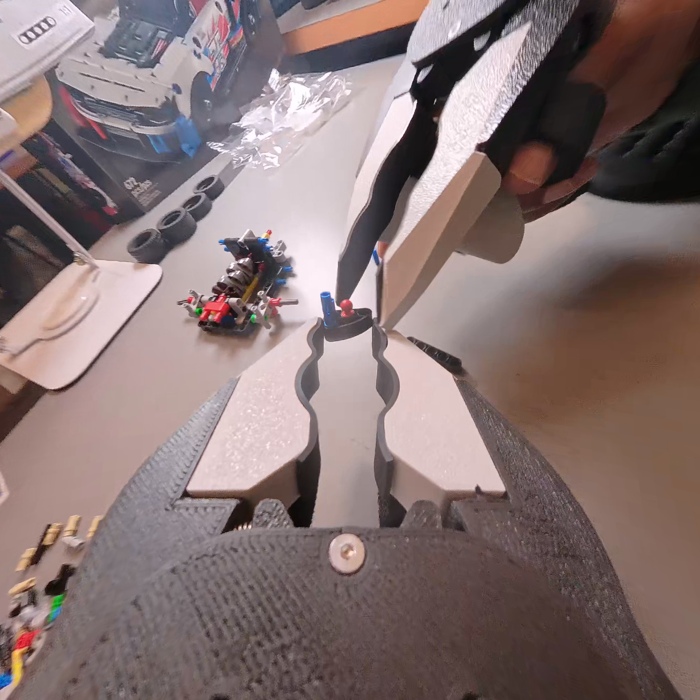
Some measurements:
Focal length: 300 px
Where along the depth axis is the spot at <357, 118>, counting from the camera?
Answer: Approx. 41.5 centimeters.
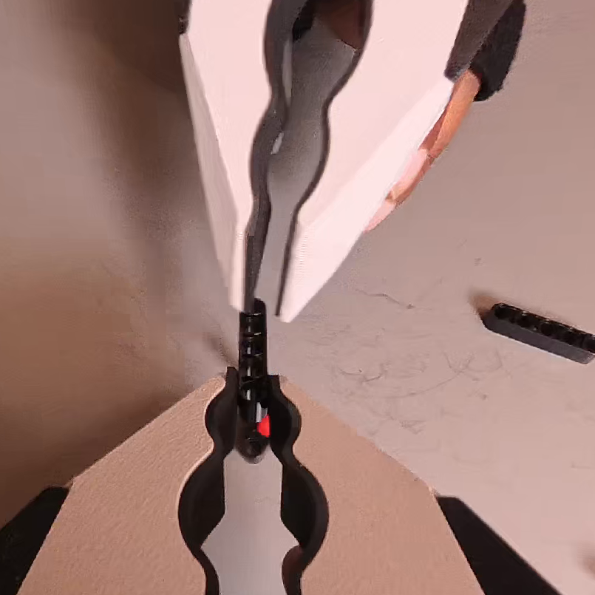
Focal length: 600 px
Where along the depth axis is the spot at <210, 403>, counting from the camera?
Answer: Approx. 11.6 centimeters.
